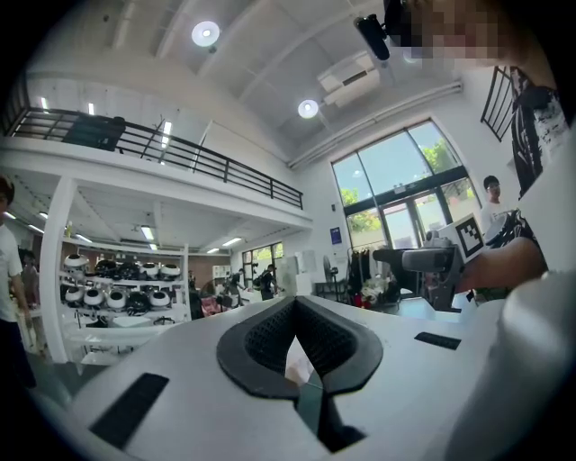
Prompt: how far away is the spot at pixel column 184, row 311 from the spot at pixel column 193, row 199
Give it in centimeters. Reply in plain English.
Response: The distance from the spot at pixel column 193, row 199 to the spot at pixel column 184, row 311 is 174.8 centimeters.

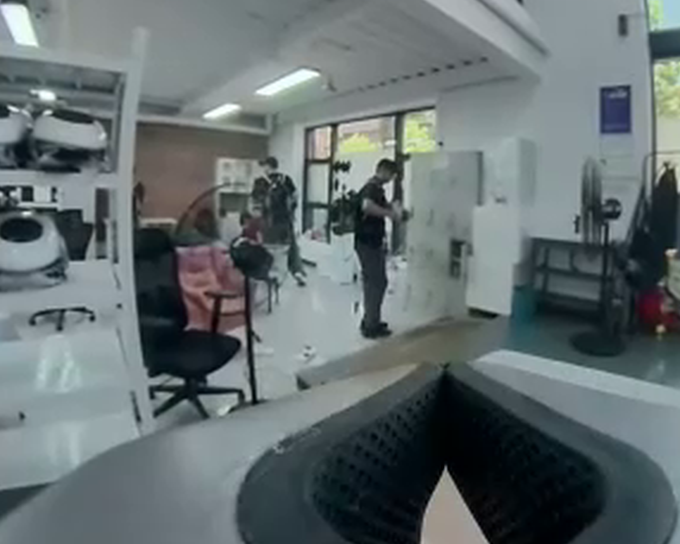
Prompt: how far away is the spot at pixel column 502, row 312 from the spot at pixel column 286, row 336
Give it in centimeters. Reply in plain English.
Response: The distance from the spot at pixel column 286, row 336 to the spot at pixel column 502, row 312 is 211.5 centimeters.

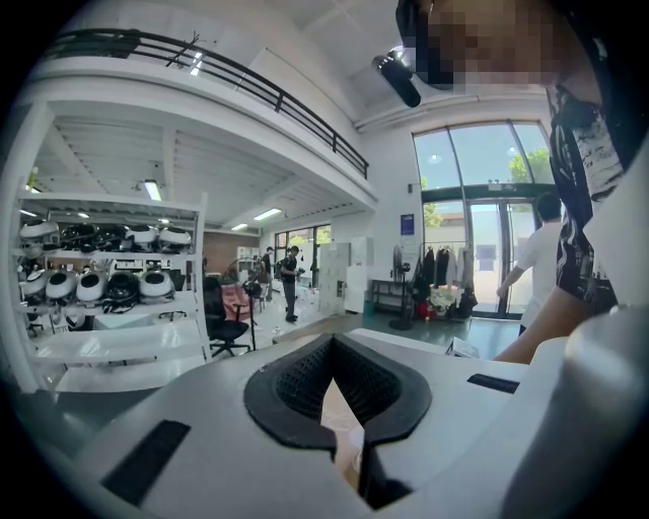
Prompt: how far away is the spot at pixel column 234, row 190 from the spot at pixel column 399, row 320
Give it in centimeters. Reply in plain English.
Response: The distance from the spot at pixel column 399, row 320 to the spot at pixel column 234, row 190 is 444.2 centimeters.

